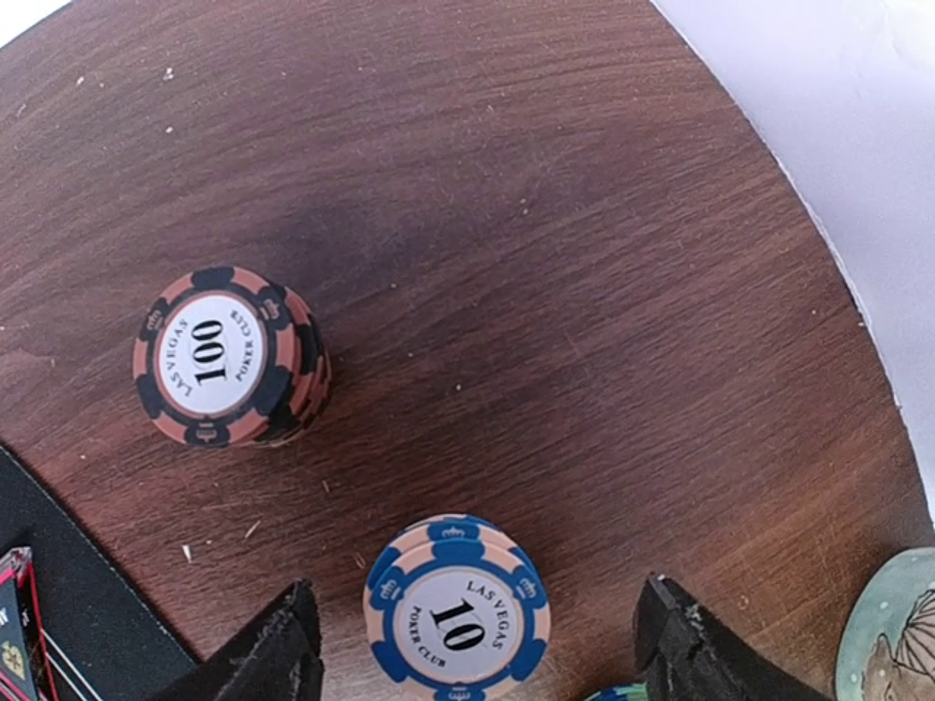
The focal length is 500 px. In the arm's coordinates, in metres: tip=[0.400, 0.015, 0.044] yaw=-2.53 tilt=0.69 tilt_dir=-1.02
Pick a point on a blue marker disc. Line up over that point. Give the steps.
Blue marker disc: pixel (459, 619)
Where the gripper would land: (482, 608)
Offset right in the picture ~ -0.005 m
Offset up in the picture ~ -0.002 m
Picture right, in the arm's axes = (cos(yaw), sin(yaw)) = (cos(-2.53), sin(-2.53)) = (-0.819, -0.574)
Picture up, in the arm's axes = (-sin(yaw), cos(yaw)) = (0.574, -0.819)
Move = offset right * picture right + offset up * picture up = -0.005 * (-0.819, -0.574) + (-0.002) * (0.574, -0.819) = (0.003, 0.005) m
New position = tip + move = (0.400, 0.015) + (0.003, 0.005) = (0.403, 0.020) m
Distance to move = sqrt(0.003**2 + 0.005**2) = 0.006 m
Lined up to begin with (within 0.02 m)? 0.006 < 0.02, so yes
